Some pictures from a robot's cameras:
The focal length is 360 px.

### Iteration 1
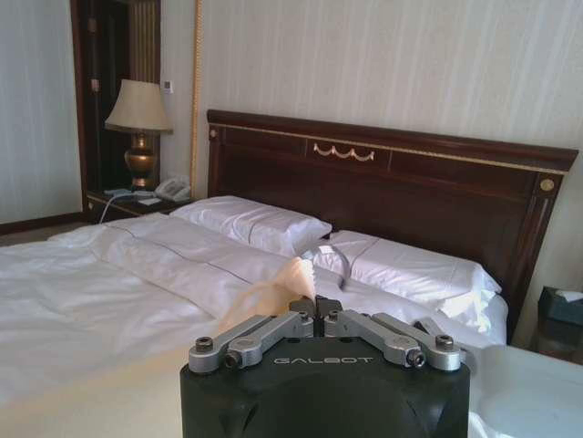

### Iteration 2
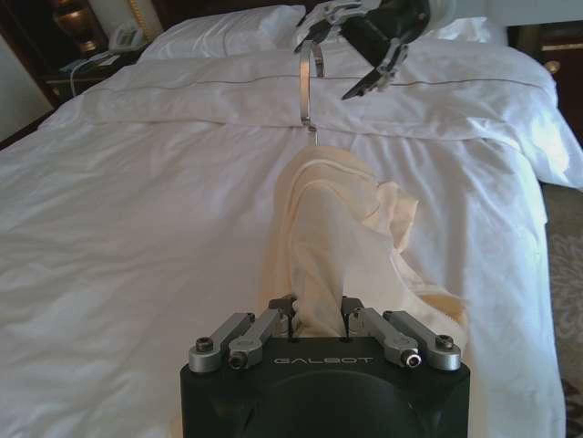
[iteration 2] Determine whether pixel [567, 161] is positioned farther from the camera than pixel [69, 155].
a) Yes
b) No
b
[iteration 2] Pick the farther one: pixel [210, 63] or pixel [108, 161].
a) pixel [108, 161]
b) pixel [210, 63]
b
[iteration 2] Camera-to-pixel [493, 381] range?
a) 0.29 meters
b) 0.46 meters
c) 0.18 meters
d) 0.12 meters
b
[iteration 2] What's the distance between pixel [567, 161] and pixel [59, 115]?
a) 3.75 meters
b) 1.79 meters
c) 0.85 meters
b
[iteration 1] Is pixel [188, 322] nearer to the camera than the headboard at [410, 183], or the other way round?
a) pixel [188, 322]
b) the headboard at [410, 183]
a
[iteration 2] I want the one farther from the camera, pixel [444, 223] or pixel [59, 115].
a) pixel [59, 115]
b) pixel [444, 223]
a
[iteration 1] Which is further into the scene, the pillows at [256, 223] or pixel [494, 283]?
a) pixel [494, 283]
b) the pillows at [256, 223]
b
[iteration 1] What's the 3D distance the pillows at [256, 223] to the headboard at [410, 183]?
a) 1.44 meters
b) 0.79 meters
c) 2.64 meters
b
